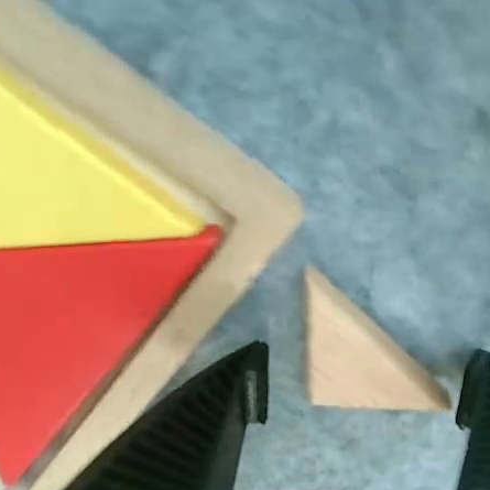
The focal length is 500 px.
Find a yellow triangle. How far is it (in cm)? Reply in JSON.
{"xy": [24, 178], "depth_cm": 9.8}
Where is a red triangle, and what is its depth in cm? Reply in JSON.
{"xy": [36, 322], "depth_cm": 11.2}
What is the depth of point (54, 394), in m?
0.12
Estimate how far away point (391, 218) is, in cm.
10.4
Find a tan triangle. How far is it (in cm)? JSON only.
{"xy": [359, 368], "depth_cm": 11.4}
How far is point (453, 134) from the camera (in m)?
0.10
